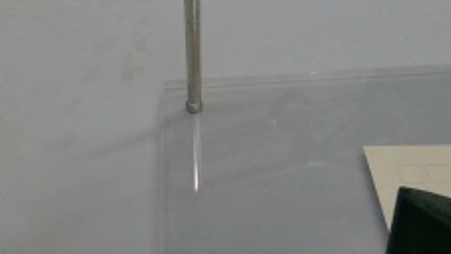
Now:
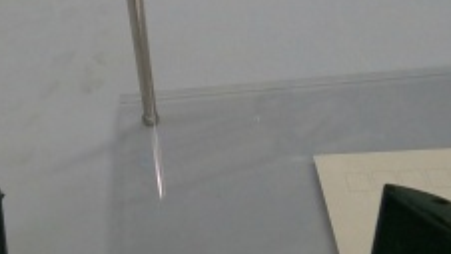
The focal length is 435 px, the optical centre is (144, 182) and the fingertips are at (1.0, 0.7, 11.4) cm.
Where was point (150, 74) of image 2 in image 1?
[198, 59]
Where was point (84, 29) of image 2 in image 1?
[125, 16]
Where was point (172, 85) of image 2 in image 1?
[217, 73]
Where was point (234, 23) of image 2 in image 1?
[278, 13]
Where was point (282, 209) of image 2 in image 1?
[332, 199]
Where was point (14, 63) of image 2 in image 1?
[54, 49]
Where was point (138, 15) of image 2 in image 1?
out of view
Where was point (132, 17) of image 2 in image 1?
out of view
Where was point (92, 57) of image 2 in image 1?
[133, 44]
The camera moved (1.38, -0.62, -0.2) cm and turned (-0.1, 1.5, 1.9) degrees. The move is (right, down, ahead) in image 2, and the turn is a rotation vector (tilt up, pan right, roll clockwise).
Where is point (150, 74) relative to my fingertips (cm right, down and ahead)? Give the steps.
In image 1: (198, 59)
Lens distortion: small
With the camera's turn undone = (198, 59) rotated by (0.1, -1.5, -1.9) degrees = (182, 57)
Disparity in x = 182 - 150 = 32 px
Pixels from centre = 182 - 144 = 38 px
Depth = (focal length * move right - pixels from centre * move ahead) / disparity = (435 * 1.38 - 38 * (-0.2)) / 32 = (600.3 - (-7.6)) / 32 = 607.9 / 32 = 19.0 cm
Right of the camera = (x - centre x) * depth / focal length = (150 - 144) * 19.0 / 435 = 0.3 cm
Down from the camera = (y - centre y) * depth / focal length = (74 - 182) * 19.0 / 435 = -4.7 cm
Offset = (right, down, depth) - fingertips = (0.3, -4.7, 19.0) - (1.0, 0.7, 11.4) = (-0.7, -5.4, 7.6) cm
Would the fingertips close on that exact spot? no
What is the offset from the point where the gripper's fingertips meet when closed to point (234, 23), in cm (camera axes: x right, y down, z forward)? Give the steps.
In image 1: (278, 13)
Lens distortion: small
With the camera's turn undone = (278, 13) rotated by (0.1, -1.5, -1.9) degrees = (260, 9)
Disparity in x = 260 - 234 = 26 px
Pixels from centre = 260 - 144 = 116 px
Depth = (focal length * move right - pixels from centre * move ahead) / disparity = (435 * 1.38 - 116 * (-0.2)) / 26 = (600.3 - (-23.2)) / 26 = 623.5 / 26 = 24.0 cm
Right of the camera = (x - centre x) * depth / focal length = (234 - 144) * 24.0 / 435 = 5.0 cm
Down from the camera = (y - centre y) * depth / focal length = (23 - 182) * 24.0 / 435 = -8.8 cm
Offset = (right, down, depth) - fingertips = (5.0, -8.8, 24.0) - (1.0, 0.7, 11.4) = (4.0, -9.5, 12.6) cm
Would the fingertips close on that exact spot? no
